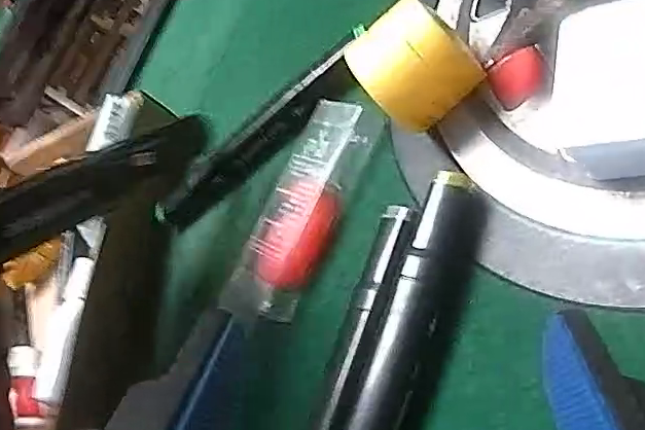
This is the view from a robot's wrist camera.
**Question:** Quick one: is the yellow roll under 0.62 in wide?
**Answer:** no

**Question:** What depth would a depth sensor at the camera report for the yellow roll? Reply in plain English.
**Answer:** 7.8 in, roughly.

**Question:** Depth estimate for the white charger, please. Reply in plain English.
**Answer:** Its depth is about 5.8 in.

